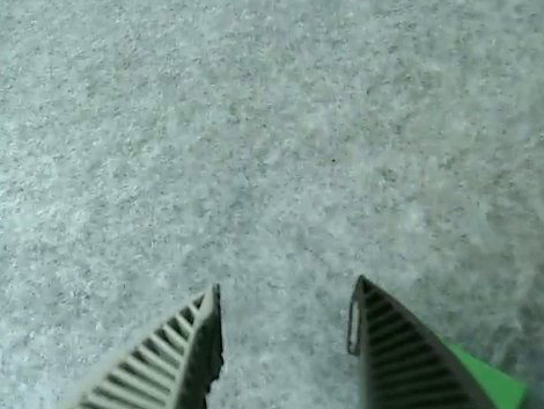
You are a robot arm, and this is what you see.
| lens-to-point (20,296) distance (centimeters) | 19.7 |
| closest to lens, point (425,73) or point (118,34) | point (425,73) |
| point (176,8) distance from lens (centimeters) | 23.4 |
